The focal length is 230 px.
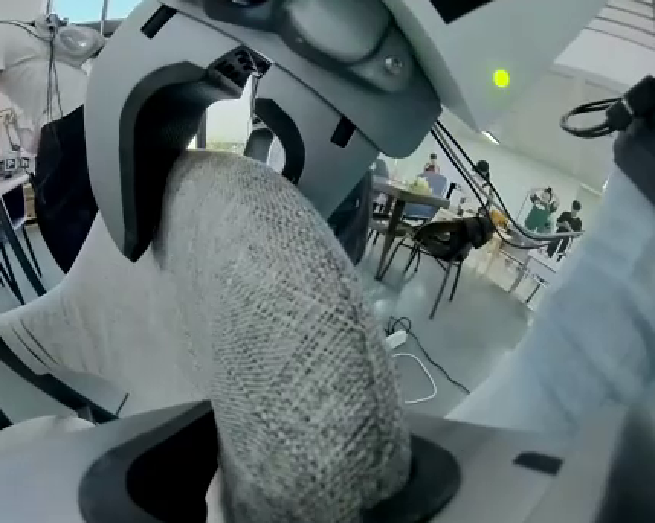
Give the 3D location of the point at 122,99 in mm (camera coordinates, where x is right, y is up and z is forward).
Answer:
(-63, 57, 48)

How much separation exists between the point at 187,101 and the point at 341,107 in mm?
61

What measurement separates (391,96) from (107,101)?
99 millimetres

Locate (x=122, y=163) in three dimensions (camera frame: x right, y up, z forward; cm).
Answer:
(-7.3, 4.0, 6.1)

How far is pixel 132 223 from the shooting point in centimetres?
7.5

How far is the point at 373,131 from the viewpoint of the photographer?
0.08 metres

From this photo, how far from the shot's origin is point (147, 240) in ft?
0.28

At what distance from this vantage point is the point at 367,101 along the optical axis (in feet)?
0.24

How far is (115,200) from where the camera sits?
68mm

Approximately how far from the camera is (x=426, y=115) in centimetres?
8.1

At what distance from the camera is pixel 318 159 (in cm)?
9.0

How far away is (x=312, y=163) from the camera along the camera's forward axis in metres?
0.09

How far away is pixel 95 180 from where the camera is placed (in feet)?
0.21

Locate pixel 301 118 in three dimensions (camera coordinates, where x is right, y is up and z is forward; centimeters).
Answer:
(-0.7, 5.5, 8.1)

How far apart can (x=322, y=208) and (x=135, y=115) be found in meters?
0.08

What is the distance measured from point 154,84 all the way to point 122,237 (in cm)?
6.6
